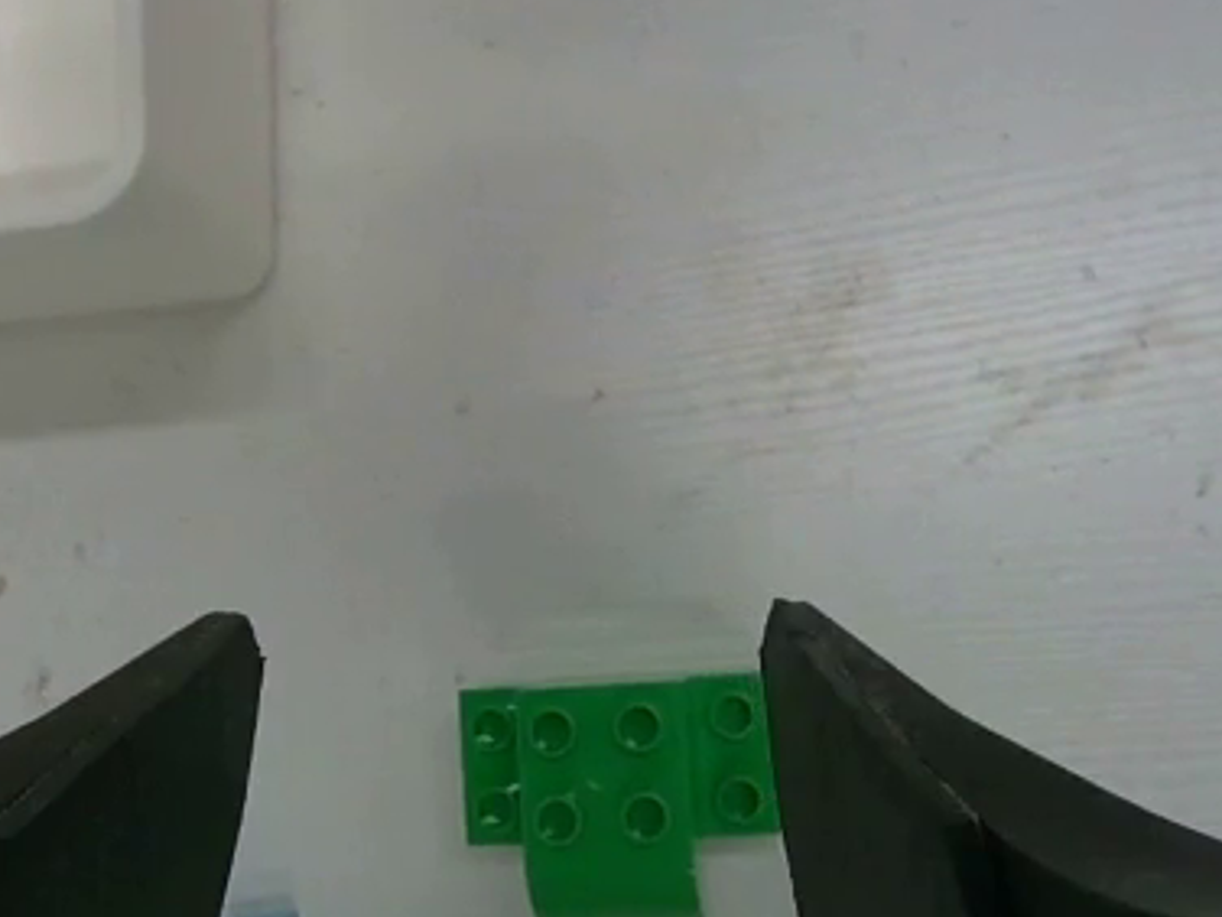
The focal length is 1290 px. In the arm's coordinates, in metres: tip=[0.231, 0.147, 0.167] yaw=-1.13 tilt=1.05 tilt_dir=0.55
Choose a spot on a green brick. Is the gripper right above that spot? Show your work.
Green brick: at (612, 791)
Where the gripper would land: (665, 660)
Error right in the picture ≈ -0.004 m
Error up in the picture ≈ -0.025 m
Picture right, in the arm's axes = (cos(yaw), sin(yaw)) = (cos(-1.13), sin(-1.13)) = (0.427, -0.904)
Picture up, in the arm's axes = (-sin(yaw), cos(yaw)) = (0.904, 0.427)
Move = error right * picture right + error up * picture up = -0.004 * (0.427, -0.904) + (-0.025) * (0.904, 0.427) = (-0.024, -0.007) m
New position = tip + move = (0.231, 0.147) + (-0.024, -0.007) = (0.207, 0.140) m
Length of the move = sqrt((-0.024)^2 + (-0.007)^2) = 0.025 m
Lined up (within 0.02 m)? 0.025 >= 0.02, so no
